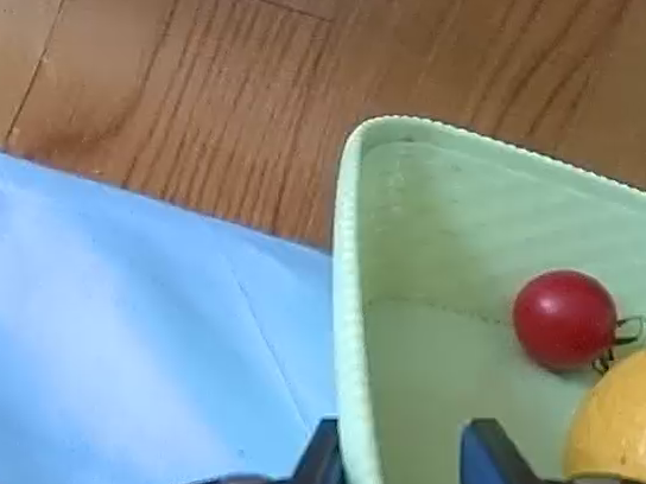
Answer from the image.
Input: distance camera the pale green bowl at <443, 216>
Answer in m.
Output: 0.254 meters
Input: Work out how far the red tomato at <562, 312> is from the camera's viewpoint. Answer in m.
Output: 0.240 meters
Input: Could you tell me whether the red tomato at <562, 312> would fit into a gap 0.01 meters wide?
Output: No
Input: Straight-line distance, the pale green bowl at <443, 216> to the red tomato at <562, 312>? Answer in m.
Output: 0.044 meters
